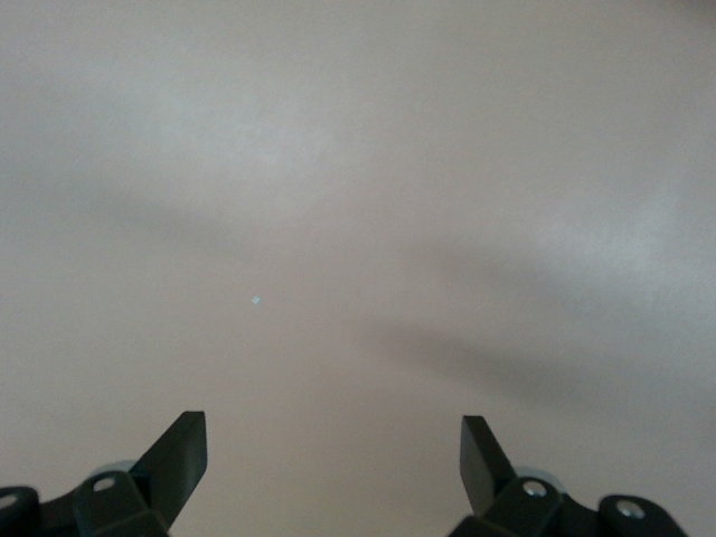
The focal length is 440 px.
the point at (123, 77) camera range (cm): 40
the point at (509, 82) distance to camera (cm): 39
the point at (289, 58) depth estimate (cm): 40
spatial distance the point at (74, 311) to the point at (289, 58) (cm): 33
